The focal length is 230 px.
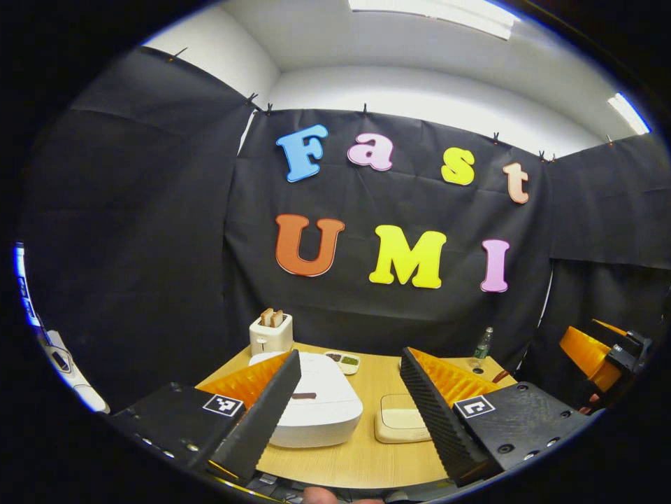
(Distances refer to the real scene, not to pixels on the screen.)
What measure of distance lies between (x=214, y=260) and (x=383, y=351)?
2.927ft

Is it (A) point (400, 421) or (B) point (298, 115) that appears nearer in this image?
(A) point (400, 421)

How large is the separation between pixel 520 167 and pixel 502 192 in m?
0.250

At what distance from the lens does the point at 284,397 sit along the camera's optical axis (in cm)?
9.9

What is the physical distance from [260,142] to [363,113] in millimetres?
547

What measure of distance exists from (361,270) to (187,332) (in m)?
0.834

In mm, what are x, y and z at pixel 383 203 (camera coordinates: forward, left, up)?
(934, -205, 241)

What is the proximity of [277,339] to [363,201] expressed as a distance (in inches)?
27.79

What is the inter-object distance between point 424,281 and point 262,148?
1048 millimetres

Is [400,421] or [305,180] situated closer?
[400,421]

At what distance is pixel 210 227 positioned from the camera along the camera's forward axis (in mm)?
852

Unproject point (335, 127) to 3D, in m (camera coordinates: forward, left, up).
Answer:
(0.944, 0.015, 0.693)

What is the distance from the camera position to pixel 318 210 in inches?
37.62

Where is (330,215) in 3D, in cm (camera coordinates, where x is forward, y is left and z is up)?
(95.1, 2.1, 17.6)

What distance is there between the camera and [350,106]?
3.084 feet

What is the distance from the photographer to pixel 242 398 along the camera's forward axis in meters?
0.078

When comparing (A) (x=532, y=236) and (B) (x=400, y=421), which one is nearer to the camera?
(B) (x=400, y=421)

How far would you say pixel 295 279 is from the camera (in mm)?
949

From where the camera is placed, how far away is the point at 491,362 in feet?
2.245

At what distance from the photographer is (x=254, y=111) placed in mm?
944

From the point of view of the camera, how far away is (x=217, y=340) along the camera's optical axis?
35.44 inches
